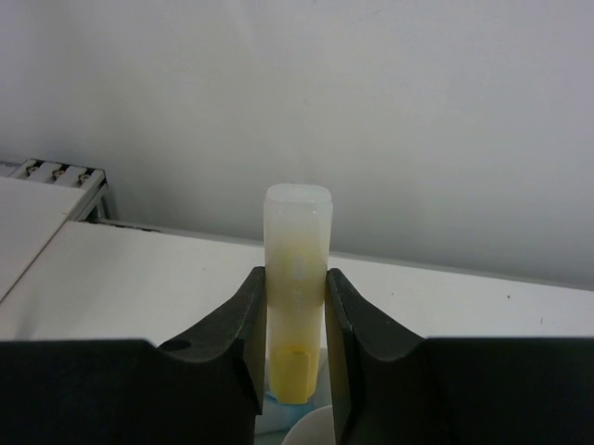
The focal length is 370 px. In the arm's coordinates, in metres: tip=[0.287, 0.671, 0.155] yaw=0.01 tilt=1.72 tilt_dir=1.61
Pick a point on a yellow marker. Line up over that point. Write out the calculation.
Yellow marker: pixel (298, 210)
Going straight down, the gripper lands at: (296, 279)
Gap right in the picture: about -0.006 m
Gap up in the picture: about -0.006 m (measured parallel to the ground, though from here the point appears above the landing spot)
Picture right, in the arm's axes = (cos(yaw), sin(yaw)) = (cos(0.01), sin(0.01)) = (1.000, 0.010)
Picture up, in the arm's axes = (-sin(yaw), cos(yaw)) = (-0.010, 1.000)
Move = gap right * picture right + gap up * picture up = -0.006 * (1.000, 0.010) + (-0.006) * (-0.010, 1.000) = (-0.006, -0.006) m
New position = tip + move = (0.287, 0.671) + (-0.006, -0.006) = (0.281, 0.665) m
Length of the move = sqrt((-0.006)^2 + (-0.006)^2) = 0.008 m
Lined up already (within 0.02 m)? 0.008 < 0.02, so yes
